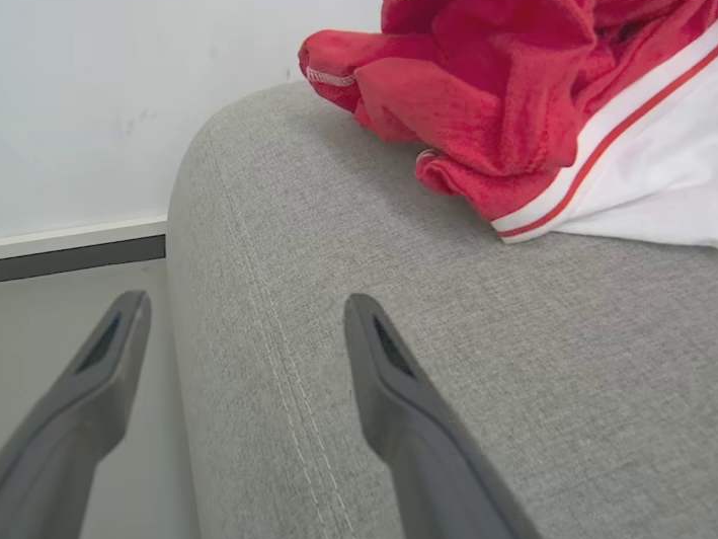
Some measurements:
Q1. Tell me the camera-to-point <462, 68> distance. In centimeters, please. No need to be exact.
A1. It's 20 centimetres away.

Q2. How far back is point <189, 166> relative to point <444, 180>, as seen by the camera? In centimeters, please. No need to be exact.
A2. That's about 12 centimetres.

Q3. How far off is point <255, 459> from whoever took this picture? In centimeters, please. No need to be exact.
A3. Its depth is about 18 centimetres.

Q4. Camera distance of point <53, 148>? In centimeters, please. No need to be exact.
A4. Maybe 52 centimetres.

